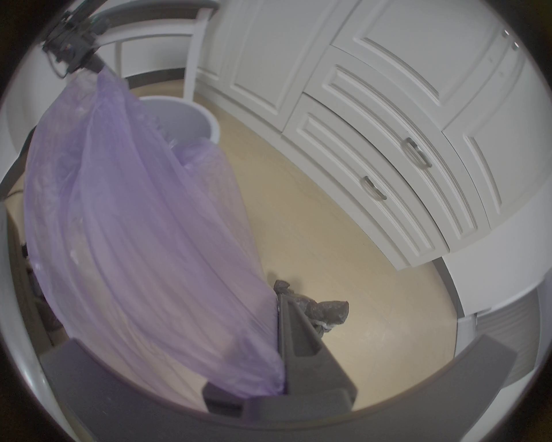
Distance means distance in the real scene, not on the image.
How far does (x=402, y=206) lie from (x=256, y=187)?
509 millimetres

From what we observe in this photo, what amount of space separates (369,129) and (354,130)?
4.8cm

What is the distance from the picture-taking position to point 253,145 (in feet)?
1.846

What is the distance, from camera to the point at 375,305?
1.467 feet

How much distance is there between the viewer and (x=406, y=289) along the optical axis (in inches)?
23.09

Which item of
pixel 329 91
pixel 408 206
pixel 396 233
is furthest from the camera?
pixel 396 233

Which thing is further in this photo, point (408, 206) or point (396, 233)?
point (396, 233)

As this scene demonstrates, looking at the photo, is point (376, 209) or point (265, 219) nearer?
point (265, 219)

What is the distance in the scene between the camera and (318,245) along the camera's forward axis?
454 millimetres

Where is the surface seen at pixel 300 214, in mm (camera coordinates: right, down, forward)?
(81, -24, 485)

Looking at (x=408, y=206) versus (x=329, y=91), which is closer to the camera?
(x=329, y=91)

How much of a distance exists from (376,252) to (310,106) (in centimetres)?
64.1

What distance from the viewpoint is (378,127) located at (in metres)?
0.337

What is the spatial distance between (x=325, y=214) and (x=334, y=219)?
4.6 centimetres

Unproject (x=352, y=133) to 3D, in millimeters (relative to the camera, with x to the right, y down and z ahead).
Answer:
(240, -278, 398)

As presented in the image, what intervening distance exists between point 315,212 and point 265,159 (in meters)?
0.274

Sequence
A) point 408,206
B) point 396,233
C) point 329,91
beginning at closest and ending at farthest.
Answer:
point 329,91, point 408,206, point 396,233

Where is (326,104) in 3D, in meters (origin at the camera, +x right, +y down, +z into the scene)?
(0.159, -0.369, 0.384)

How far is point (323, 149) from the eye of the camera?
48.5cm

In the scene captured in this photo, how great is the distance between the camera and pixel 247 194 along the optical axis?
0.432m

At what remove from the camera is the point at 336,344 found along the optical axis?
0.322 m

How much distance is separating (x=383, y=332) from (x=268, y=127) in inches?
36.58

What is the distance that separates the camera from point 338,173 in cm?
50.7
